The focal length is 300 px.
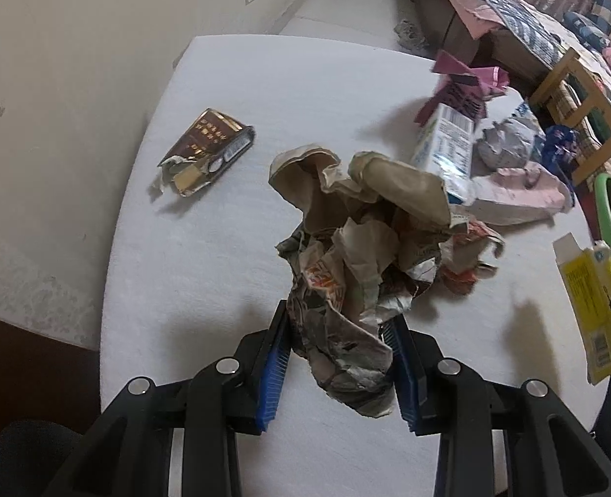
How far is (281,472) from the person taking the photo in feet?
0.506

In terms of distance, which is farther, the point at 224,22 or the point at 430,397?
the point at 224,22

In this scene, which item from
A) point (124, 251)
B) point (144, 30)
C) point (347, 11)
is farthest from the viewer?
point (347, 11)

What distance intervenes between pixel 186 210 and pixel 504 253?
28.1cm

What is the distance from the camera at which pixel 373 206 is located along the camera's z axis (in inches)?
3.32

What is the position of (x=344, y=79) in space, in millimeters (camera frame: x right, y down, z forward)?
(41, -196, 309)

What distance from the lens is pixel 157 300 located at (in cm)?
19.0

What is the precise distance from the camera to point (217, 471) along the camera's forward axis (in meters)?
0.046

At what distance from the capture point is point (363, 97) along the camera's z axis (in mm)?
299

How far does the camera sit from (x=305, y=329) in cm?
9.2

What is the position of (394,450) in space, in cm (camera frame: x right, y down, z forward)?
(5.6, 13.8, 16.5)

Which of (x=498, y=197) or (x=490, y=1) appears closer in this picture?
(x=498, y=197)

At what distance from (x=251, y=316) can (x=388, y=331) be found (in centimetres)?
11.8

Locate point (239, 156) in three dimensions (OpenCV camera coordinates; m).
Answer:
(-0.057, -0.078, 0.245)

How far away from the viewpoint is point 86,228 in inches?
15.30

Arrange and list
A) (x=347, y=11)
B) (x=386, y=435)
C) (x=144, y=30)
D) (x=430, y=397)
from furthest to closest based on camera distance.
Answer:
(x=347, y=11), (x=144, y=30), (x=386, y=435), (x=430, y=397)

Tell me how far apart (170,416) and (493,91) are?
1.094ft

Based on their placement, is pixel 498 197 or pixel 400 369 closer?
pixel 400 369

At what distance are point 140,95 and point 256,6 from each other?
64.2 cm

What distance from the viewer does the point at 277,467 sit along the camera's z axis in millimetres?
155

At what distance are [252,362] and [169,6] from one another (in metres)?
0.610

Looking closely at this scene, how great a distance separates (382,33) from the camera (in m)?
1.257

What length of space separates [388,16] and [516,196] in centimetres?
181.1
